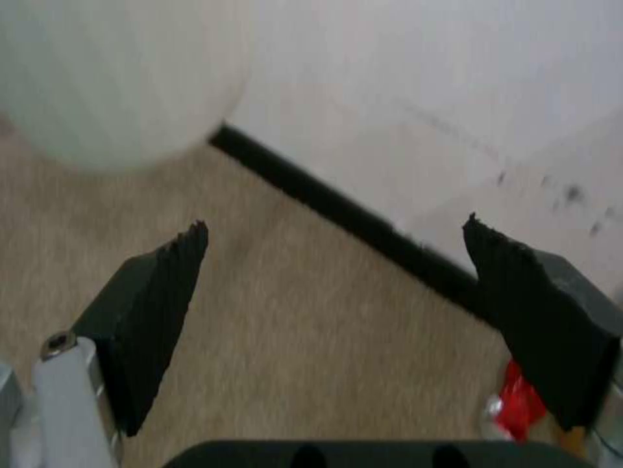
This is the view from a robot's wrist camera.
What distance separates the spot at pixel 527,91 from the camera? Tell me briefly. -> Depth: 14.6 inches.
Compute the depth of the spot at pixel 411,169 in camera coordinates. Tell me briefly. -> Depth: 19.2 inches.
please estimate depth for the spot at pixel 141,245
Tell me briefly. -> Roughly 18.4 inches.
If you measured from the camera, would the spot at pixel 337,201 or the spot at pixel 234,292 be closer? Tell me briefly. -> The spot at pixel 234,292 sits closer.
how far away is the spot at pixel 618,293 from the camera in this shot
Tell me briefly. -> Estimated at 16.4 inches.
